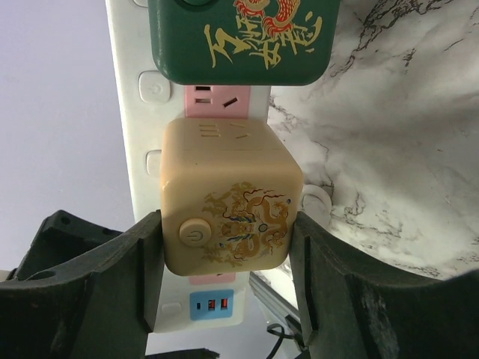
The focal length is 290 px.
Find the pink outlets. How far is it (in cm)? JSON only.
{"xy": [217, 97], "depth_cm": 13.5}
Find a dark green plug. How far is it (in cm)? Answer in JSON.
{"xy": [239, 37], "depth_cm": 9.5}
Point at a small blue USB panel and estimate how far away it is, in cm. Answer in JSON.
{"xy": [212, 305], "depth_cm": 18.5}
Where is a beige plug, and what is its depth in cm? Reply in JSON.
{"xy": [228, 206], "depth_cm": 11.1}
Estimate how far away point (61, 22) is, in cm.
53.8
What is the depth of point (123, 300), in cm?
9.2
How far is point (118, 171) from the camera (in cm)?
58.2
